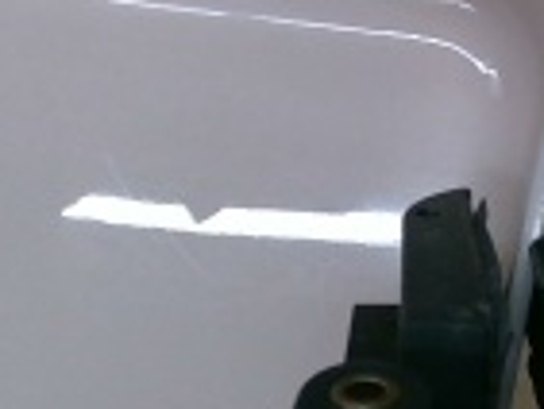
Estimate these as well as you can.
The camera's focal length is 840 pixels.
### From where this photo was taken, how far away is the spot at pixel (437, 148)? Report lengths in centimetres. No need to be exact. Just the number.
16

### How far back from the lens is the spot at pixel (32, 86)? Report lengths in centimetres. No need to be exact. Just the number.
20

### Which object lies further away from the lens, the spot at pixel (403, 360) or the spot at pixel (449, 9)?
spot at pixel (449, 9)

